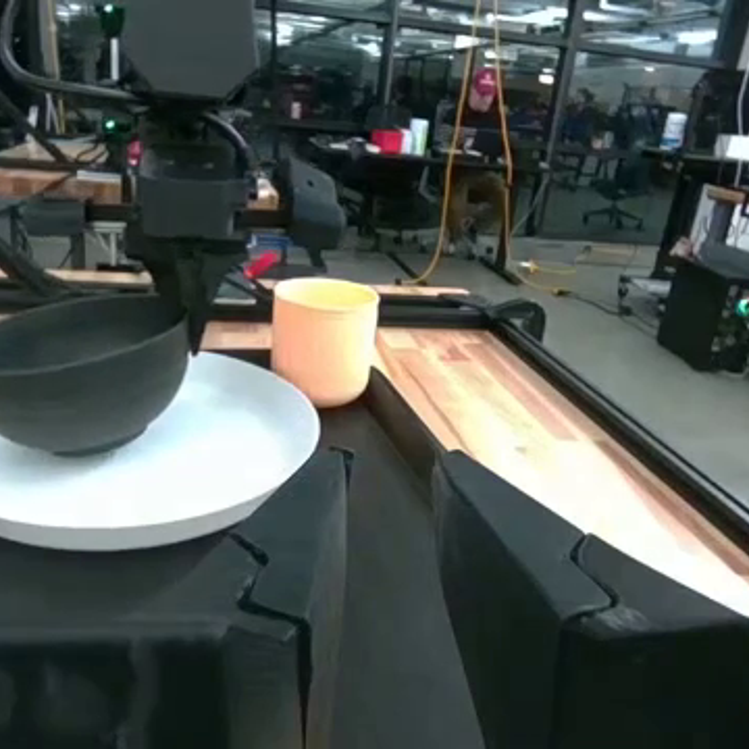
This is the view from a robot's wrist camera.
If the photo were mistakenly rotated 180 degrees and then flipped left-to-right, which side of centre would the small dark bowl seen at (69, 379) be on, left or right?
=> left
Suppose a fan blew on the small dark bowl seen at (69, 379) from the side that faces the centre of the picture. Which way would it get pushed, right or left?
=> left
